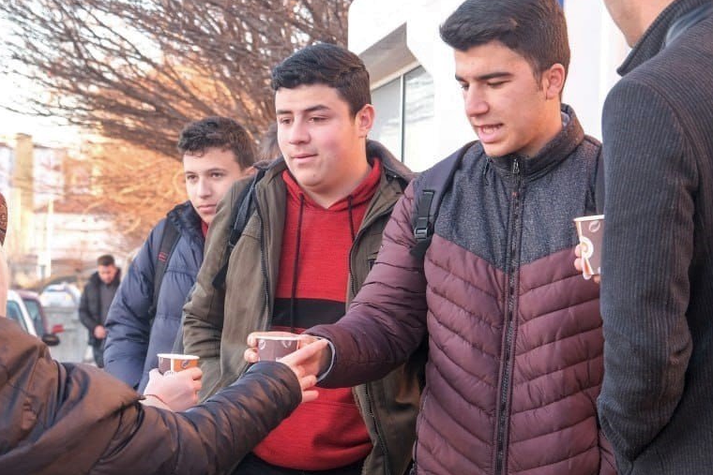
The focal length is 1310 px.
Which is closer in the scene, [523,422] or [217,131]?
[523,422]

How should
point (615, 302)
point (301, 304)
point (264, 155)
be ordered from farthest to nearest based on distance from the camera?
point (264, 155) > point (301, 304) > point (615, 302)

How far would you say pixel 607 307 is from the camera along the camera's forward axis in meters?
2.34

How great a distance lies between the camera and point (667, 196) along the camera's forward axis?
7.32 ft

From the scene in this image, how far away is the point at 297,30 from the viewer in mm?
14310

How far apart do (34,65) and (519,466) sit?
1415 cm

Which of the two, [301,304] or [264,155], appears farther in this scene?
[264,155]

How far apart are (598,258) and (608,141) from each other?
440 millimetres

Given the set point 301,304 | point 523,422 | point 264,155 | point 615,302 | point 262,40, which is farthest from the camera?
point 262,40

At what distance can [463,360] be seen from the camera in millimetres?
3048

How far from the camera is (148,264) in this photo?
5161 mm

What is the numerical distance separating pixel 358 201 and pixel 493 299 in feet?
3.27

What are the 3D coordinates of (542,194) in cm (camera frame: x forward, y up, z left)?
(307, 10, -43)

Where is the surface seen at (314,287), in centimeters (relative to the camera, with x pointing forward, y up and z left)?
(386, -15, 12)

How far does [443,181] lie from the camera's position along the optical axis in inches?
127

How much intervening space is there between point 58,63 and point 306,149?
12.8m

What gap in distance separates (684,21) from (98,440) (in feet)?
4.33

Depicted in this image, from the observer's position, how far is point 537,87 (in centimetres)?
312

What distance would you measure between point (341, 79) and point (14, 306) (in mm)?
8945

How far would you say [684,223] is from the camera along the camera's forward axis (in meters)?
2.23

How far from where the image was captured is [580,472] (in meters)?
2.89

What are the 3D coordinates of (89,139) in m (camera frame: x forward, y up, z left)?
(21.52, 1.62, 4.39)
